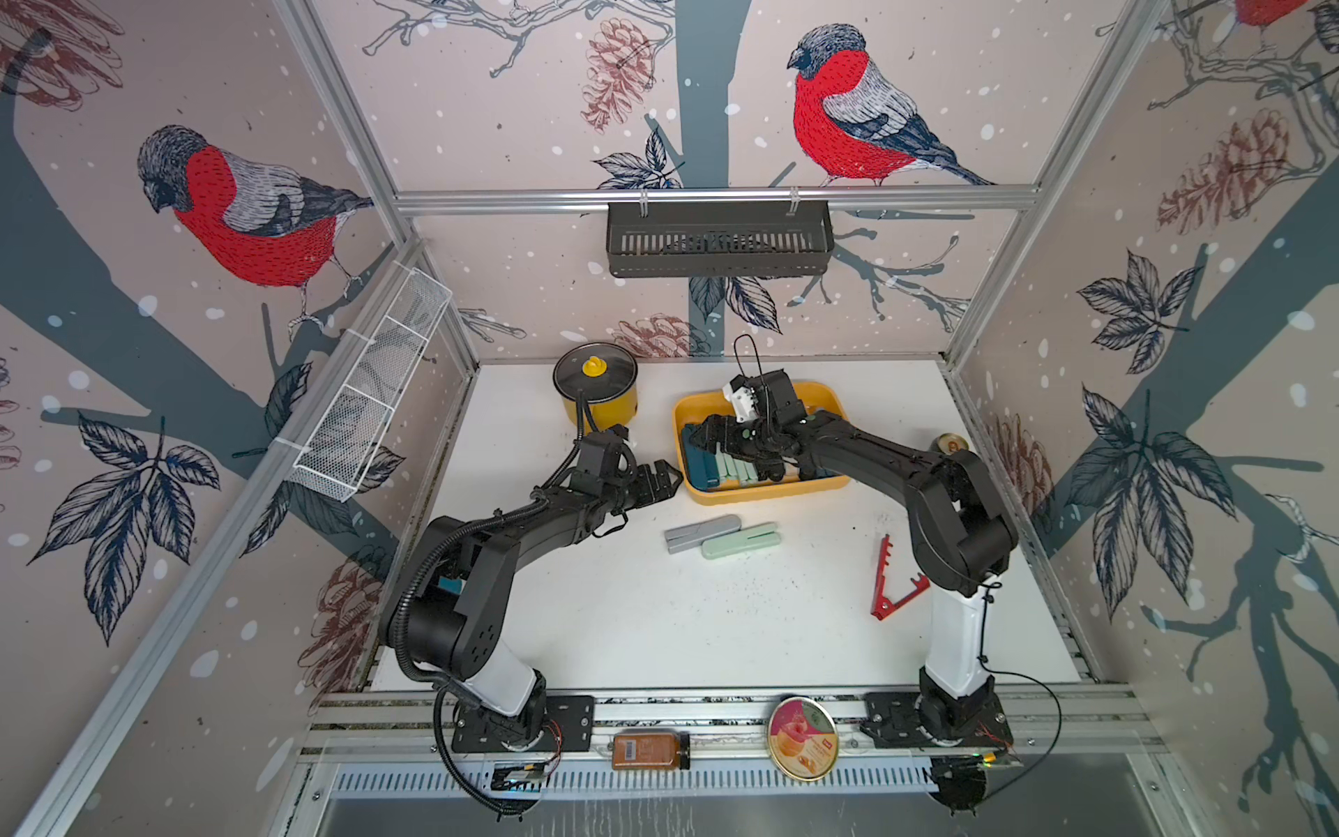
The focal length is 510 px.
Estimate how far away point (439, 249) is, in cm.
103.8
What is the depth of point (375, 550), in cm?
91.5
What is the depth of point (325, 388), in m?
0.720
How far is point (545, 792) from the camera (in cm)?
70.4
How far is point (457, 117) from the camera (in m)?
0.858
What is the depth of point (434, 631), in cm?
45.3
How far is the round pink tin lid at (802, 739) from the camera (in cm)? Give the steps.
Endpoints: (767, 739), (837, 739)
Actual span ~ 9.7 cm
Span in the image = 837 - 767 = 70 px
Depth = focal length * actual span / span in the image = 510 * 9.7 / 70 = 70.7 cm
